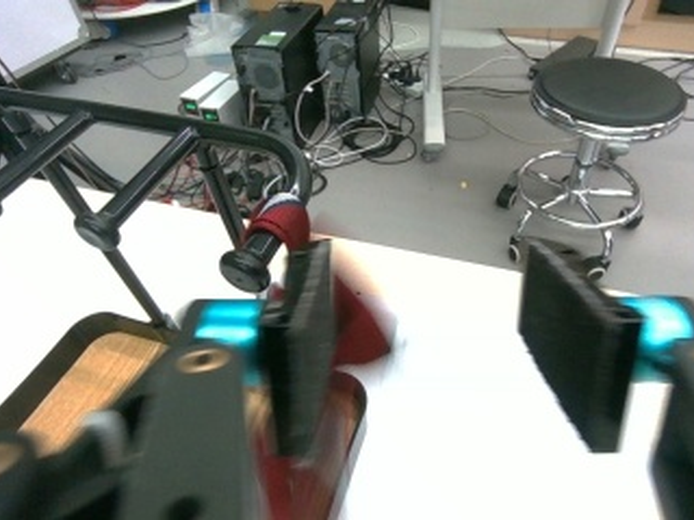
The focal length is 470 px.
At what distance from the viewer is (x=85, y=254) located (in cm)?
40.3

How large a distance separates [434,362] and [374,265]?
106mm

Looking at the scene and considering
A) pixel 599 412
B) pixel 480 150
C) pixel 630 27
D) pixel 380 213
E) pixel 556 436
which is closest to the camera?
pixel 599 412

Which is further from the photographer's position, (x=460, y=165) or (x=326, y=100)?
(x=326, y=100)

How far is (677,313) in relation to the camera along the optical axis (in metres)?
0.07

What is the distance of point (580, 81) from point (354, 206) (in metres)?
0.69

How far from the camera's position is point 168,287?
0.37m

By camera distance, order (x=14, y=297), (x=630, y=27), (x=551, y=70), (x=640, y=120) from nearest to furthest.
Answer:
1. (x=14, y=297)
2. (x=640, y=120)
3. (x=551, y=70)
4. (x=630, y=27)

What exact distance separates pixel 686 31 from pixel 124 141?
7.598 ft

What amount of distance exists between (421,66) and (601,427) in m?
2.04

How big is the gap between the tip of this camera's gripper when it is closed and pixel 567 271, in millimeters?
35

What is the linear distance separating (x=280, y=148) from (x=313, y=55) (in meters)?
1.56

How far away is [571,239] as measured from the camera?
123.9cm

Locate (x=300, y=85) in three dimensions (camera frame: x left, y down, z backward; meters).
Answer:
(0.150, -0.571, -1.552)

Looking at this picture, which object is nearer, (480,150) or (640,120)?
(640,120)

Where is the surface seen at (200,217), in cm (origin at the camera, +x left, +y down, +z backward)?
(13.7, -4.0, -45.4)

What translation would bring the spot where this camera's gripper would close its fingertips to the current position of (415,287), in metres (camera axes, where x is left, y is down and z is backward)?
(-0.037, 0.015, -0.251)

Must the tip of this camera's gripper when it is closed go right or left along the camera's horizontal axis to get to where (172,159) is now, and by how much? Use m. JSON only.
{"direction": "left", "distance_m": 0.072}

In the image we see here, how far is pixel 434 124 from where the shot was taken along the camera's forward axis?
5.187 feet

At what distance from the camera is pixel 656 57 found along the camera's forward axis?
1974mm

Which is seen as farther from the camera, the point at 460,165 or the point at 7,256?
the point at 460,165

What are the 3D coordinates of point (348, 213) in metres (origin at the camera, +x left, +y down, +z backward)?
(-0.006, -0.140, -1.417)

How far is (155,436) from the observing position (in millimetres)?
54

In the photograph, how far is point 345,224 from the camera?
1389 millimetres

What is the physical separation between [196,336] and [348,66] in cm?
161.9

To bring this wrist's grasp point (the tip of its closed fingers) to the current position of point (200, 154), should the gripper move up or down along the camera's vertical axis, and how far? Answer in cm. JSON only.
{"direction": "up", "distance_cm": 4.3}

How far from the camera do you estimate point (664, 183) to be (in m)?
1.41
